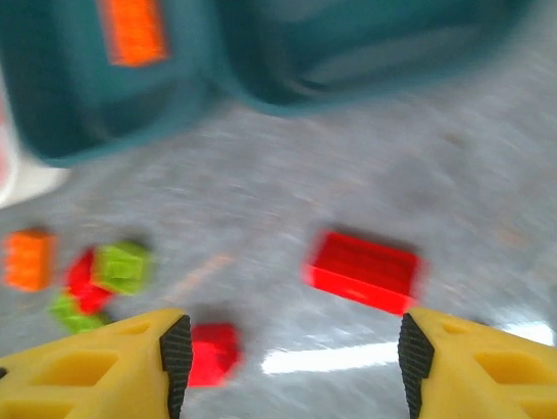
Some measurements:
**Question:** The red oblong loose brick at (362, 269) less wide than 2cm?
(A) No
(B) Yes
**Answer:** (A)

**Question:** Please report the distance between the lens and the grey table at (534, 199).
(A) 34.1cm
(B) 22.2cm
**Answer:** (B)

**Question:** Tell me the actual length of the red oblong loose brick at (362, 269).
(A) 11.3cm
(B) 6.0cm
**Answer:** (B)

**Question:** Looking at this photo, what's the depth of the red oblong loose brick at (362, 269)?
(A) 23.1cm
(B) 37.7cm
(C) 61.7cm
(D) 14.1cm
**Answer:** (A)

